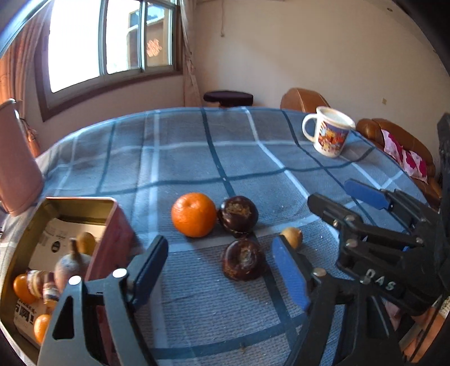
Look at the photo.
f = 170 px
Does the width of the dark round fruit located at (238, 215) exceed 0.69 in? yes
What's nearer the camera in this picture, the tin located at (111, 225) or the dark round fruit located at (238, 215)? tin
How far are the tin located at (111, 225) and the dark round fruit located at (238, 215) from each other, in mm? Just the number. 122
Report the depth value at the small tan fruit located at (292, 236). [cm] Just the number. 15
